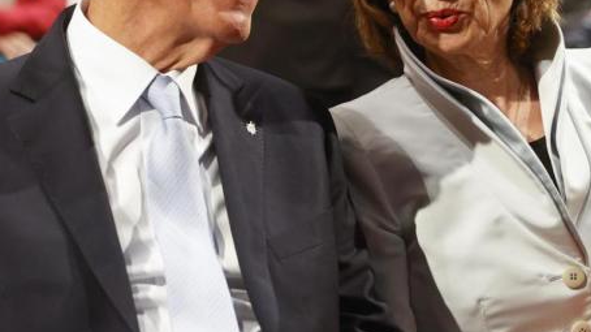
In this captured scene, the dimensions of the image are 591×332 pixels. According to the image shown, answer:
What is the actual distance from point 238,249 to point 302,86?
4.14 ft

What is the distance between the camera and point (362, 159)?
2170 mm

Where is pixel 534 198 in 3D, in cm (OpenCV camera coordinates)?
(33, 4, 218)

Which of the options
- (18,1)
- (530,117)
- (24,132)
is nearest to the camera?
(24,132)

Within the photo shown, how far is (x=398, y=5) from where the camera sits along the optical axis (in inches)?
89.2

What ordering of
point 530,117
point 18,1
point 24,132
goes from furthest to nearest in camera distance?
point 18,1 → point 530,117 → point 24,132

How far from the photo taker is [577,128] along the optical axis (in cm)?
225

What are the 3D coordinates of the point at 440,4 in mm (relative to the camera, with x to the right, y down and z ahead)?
(203, -226, 2206)

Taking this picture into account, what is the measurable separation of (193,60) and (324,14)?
1123mm

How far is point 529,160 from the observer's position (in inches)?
86.1

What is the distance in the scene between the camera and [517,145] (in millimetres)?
2196

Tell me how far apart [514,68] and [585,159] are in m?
0.20

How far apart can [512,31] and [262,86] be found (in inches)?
16.2

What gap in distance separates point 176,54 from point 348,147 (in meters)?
0.30

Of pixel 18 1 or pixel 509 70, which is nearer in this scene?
pixel 509 70

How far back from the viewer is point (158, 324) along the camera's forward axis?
6.23ft

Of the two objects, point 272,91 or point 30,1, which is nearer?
point 272,91

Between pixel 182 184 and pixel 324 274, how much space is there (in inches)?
8.3

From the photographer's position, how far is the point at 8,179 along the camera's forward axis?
1891mm

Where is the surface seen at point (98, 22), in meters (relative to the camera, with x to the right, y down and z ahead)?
(-0.26, -0.19, 2.06)

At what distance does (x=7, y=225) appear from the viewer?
1852mm

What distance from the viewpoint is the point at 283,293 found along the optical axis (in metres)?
1.94

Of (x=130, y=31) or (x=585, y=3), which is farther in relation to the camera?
(x=585, y=3)
